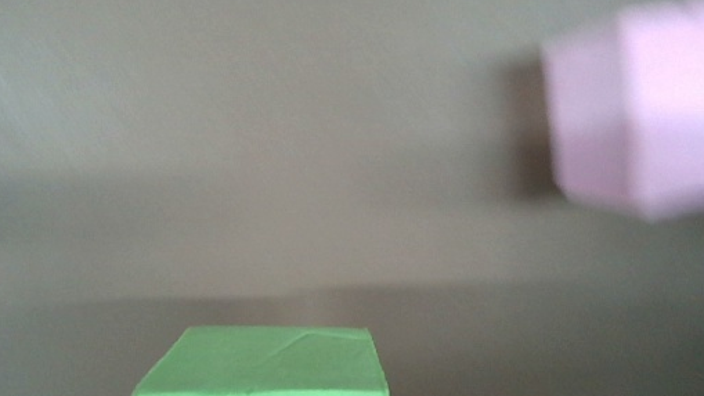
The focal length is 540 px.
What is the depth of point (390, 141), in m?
0.23
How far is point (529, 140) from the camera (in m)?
0.23
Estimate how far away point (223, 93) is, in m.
0.23
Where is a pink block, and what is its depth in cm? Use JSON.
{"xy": [642, 83], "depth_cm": 16.5}
